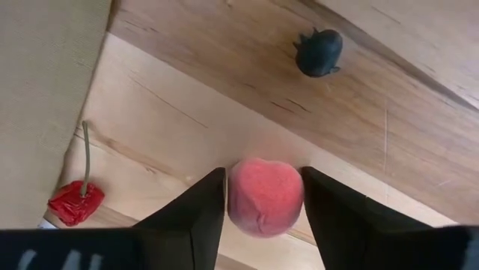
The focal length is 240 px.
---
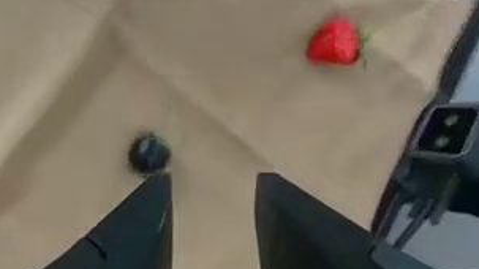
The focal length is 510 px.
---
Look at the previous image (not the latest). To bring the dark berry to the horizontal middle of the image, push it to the left.
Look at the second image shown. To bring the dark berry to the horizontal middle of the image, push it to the right.
